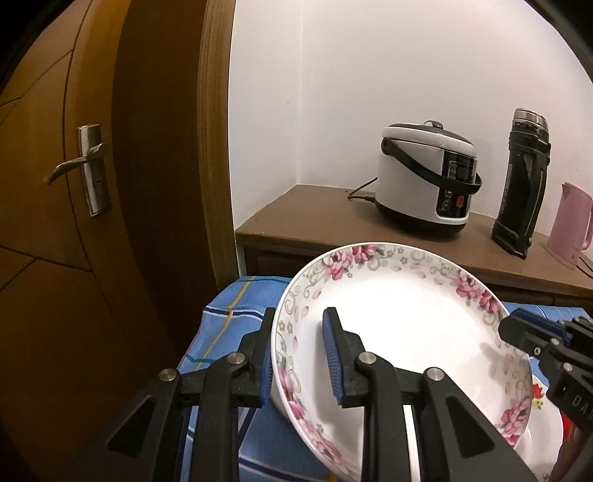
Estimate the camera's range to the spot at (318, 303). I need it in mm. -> 138 mm
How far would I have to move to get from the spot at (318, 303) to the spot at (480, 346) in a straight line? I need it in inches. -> 5.1 in
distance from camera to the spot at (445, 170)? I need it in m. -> 0.302 m
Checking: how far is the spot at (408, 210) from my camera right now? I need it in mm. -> 363 mm
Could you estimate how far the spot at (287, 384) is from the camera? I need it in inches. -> 3.2 in
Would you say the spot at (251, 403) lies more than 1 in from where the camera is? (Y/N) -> Y
